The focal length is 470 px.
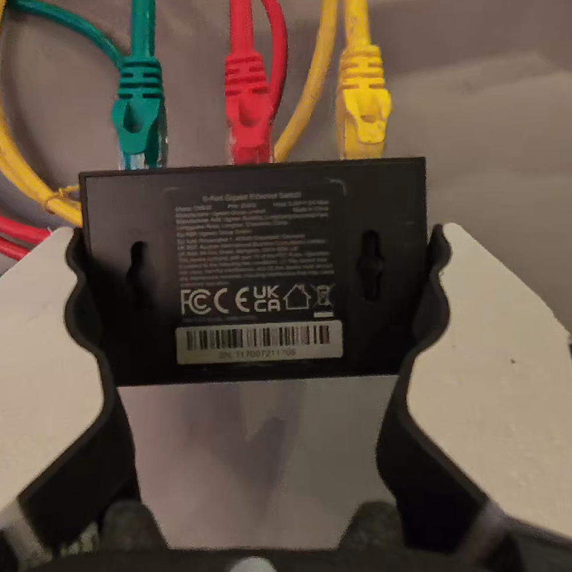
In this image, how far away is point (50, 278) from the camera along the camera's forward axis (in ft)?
0.32

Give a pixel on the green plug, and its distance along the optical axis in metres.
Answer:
(141, 111), 0.116 metres

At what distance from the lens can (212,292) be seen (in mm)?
113

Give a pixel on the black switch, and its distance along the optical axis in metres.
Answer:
[254,270], 0.113 metres

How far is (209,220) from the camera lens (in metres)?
0.11

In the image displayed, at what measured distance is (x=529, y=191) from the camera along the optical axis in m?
0.22

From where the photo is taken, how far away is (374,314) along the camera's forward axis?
117 mm

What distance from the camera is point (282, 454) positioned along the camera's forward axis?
20.0 centimetres
